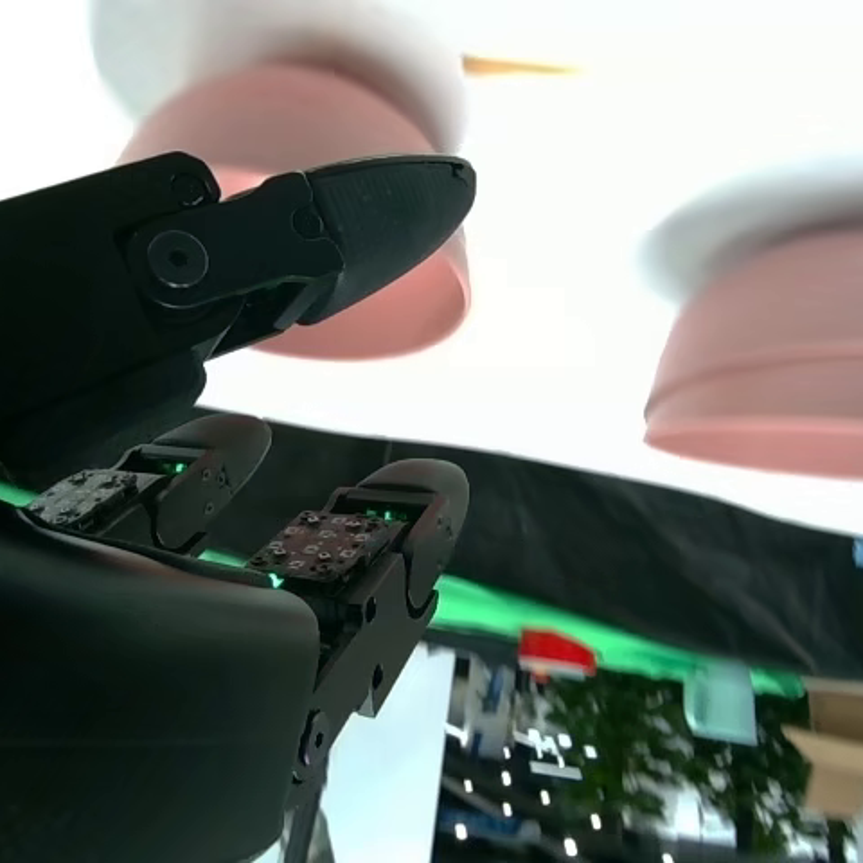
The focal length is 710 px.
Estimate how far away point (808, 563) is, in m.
0.861
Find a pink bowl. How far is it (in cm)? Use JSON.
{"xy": [784, 369], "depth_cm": 23.1}
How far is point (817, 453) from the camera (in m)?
0.282
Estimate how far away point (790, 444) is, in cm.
28.1
